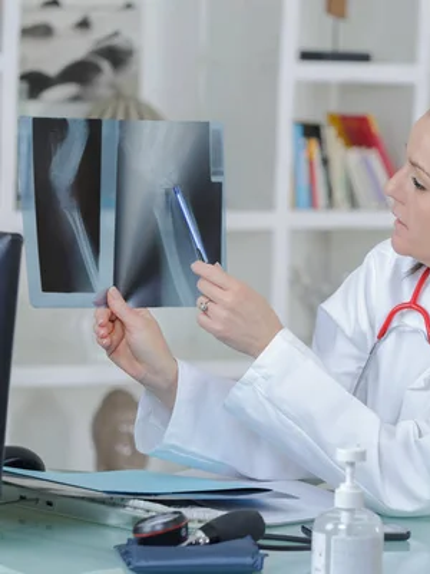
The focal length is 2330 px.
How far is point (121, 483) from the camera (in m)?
2.938
